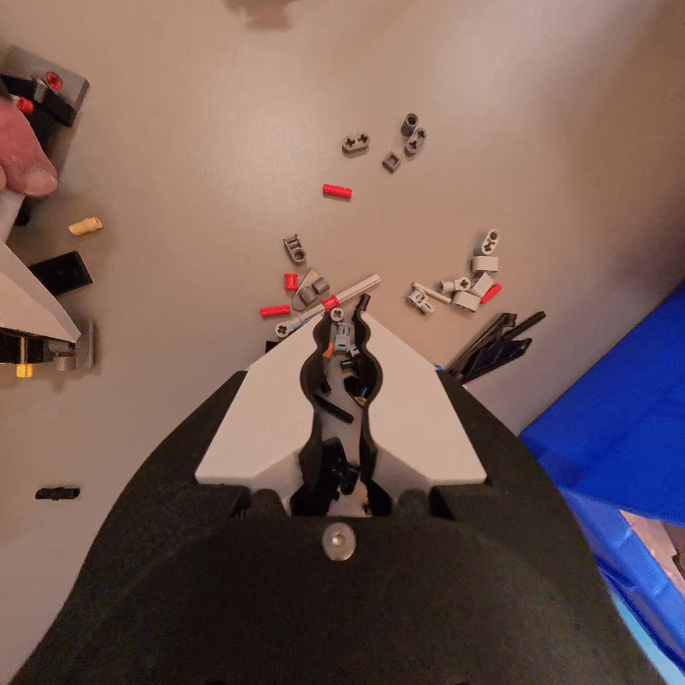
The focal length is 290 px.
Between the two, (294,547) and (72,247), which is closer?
(294,547)

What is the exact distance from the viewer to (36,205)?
0.453 ft

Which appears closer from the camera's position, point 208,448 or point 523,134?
point 208,448

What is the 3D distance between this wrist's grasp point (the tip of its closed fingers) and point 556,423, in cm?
13.4

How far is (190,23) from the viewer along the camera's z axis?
0.145 m

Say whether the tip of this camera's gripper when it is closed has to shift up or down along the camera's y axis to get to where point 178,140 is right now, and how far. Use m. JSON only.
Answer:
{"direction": "up", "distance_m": 0.088}

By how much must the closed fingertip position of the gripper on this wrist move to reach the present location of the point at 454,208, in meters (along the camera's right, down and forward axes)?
(0.065, -0.063, 0.015)

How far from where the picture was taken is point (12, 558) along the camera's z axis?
0.459ft

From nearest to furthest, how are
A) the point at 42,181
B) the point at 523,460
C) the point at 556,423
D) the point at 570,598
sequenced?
the point at 570,598 < the point at 523,460 < the point at 42,181 < the point at 556,423

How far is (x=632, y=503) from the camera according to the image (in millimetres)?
102

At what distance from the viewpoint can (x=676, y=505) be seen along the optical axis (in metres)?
0.093

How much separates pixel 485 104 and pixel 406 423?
0.197 m

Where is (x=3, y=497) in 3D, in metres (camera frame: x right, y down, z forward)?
(-0.164, 0.075, 0.139)

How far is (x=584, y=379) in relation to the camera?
0.175 m

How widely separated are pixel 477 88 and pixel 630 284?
154mm

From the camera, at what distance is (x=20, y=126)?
108 mm

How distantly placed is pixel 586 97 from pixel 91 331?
0.310 m

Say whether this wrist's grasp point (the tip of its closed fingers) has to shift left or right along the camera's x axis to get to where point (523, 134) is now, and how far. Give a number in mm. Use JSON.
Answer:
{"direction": "right", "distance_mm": 107}

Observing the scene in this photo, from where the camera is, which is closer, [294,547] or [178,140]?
[294,547]

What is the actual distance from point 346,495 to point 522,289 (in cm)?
15.8

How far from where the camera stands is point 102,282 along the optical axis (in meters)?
0.143

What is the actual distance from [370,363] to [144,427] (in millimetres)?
126

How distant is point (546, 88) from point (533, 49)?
0.024 meters

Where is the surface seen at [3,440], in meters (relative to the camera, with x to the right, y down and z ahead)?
(-0.163, 0.047, 0.138)

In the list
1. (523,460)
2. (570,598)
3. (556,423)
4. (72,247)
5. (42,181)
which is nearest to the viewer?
(570,598)

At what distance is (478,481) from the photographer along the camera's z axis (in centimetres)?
6.3

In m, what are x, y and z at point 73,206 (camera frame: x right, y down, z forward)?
(-0.131, -0.066, 0.140)
